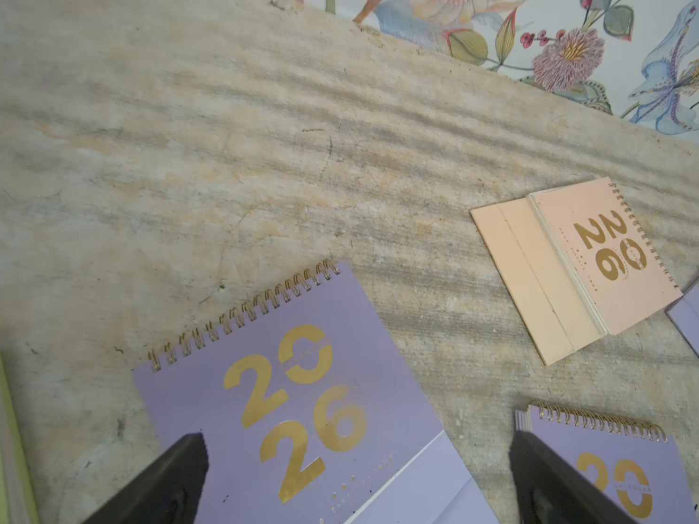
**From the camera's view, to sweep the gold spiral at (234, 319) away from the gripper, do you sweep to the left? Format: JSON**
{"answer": "yes"}

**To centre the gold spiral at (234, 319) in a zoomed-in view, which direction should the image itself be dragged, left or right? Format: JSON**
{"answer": "right"}

